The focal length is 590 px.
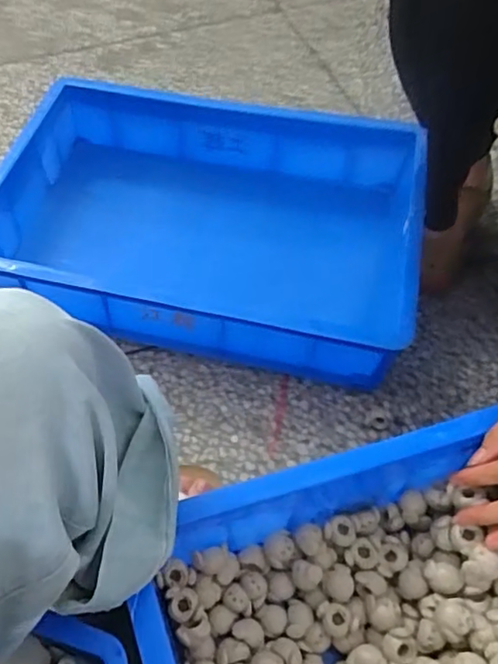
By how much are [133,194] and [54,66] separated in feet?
1.423

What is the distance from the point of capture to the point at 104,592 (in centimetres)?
37.9

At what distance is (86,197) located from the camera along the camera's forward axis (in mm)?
958

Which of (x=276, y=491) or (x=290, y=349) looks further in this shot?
(x=290, y=349)

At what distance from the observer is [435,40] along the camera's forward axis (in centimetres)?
65.0

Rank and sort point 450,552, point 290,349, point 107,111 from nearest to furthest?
1. point 450,552
2. point 290,349
3. point 107,111

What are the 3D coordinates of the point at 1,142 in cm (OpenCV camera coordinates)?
(-44.7, -34.2, 102.8)

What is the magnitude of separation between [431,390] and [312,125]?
44.2 cm

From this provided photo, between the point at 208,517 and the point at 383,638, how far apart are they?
180 millimetres

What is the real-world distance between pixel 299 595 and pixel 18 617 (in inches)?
10.73

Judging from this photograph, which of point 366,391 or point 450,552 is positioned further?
point 366,391

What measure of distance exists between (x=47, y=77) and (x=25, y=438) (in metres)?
1.050

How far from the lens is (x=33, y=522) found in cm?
30.1

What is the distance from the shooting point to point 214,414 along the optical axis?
2.485ft

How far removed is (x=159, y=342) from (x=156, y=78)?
666 millimetres

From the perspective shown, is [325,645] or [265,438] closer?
[325,645]

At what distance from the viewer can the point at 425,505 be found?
543 mm

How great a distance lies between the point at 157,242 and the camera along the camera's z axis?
937mm

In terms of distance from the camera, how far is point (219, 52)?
122.9 centimetres

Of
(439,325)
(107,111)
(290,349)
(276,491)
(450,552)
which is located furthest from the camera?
(107,111)

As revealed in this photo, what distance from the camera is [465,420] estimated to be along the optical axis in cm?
50.9

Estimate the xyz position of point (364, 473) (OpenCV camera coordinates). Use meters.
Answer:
(0.093, 0.117, 0.492)

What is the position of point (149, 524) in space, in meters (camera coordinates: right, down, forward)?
(-0.072, 0.139, 0.410)
